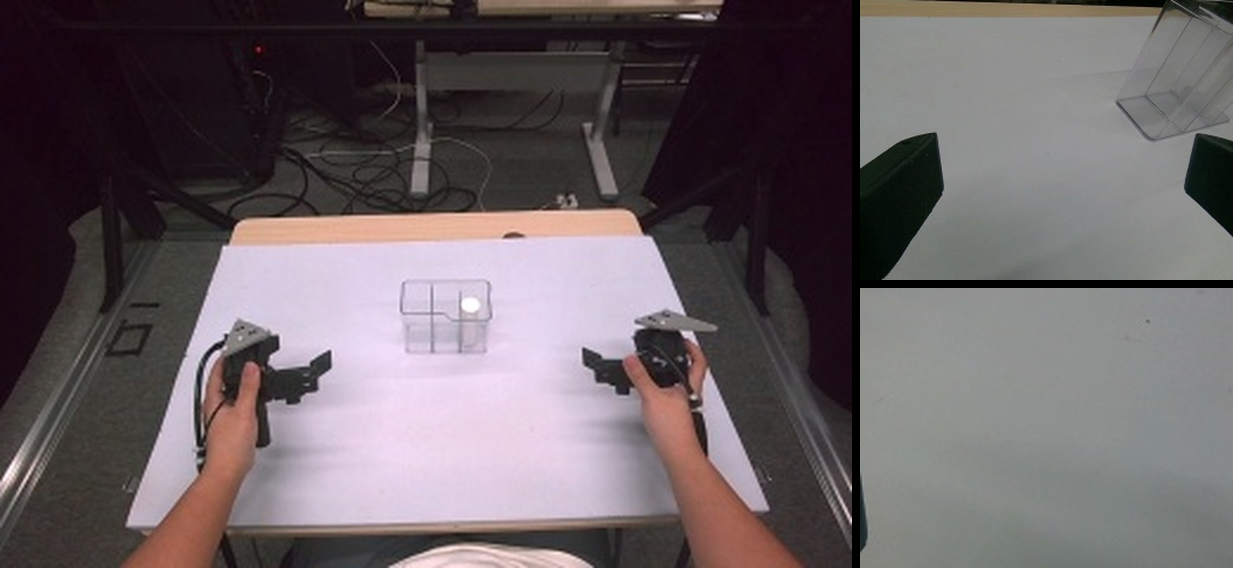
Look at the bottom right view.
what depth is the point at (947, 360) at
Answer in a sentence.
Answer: The z-distance from the camera to the point at (947, 360) is 7.7 in.
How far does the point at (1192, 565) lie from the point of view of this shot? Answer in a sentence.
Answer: As far as I can tell, the point at (1192, 565) is 5.1 in from the camera.
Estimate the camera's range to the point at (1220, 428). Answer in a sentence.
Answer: The depth of the point at (1220, 428) is 6.4 in.
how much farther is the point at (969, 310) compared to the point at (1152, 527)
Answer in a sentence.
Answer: The camera's distance to the point at (969, 310) is greater than its distance to the point at (1152, 527) by 3.2 in.
